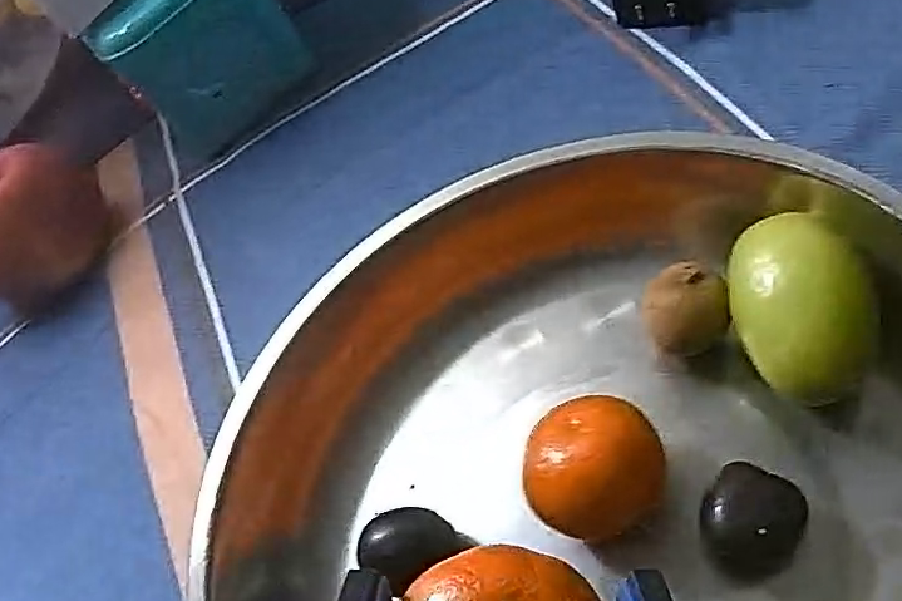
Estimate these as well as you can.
I need the width of the small brown fruit located at [684, 305]. Measure in cm. Something like 2.5 cm.
So how far away from us is the small brown fruit located at [684, 305] in this picture? Measure in cm. About 20.4 cm.
i need the depth for the steel bowl
Measure in cm. Around 24.1 cm.
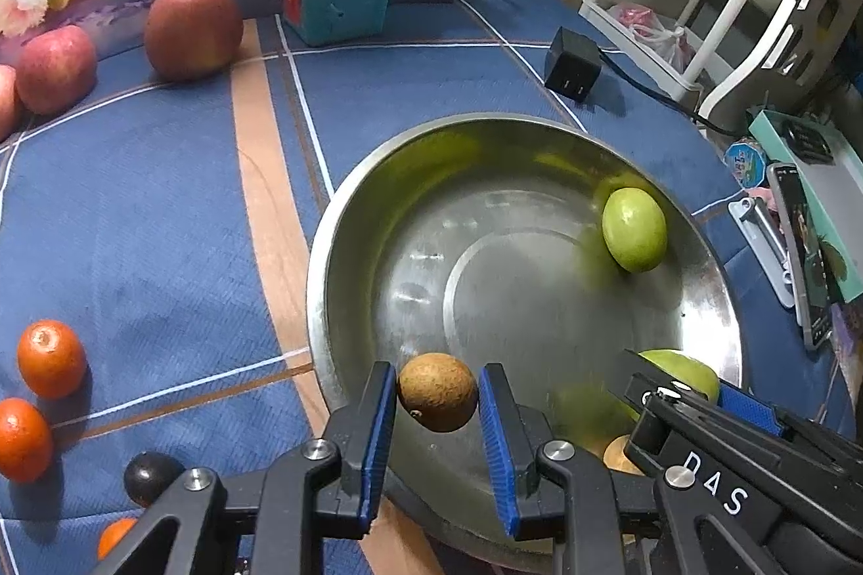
I need the width of the small round brown fruit located at [434, 384]. Measure in cm. Something like 2.6 cm.
So how far away from us is the small round brown fruit located at [434, 384] in this picture? Measure in cm. About 11.5 cm.
i need the depth for the steel bowl located at [460, 241]
Measure in cm. Around 21.2 cm.
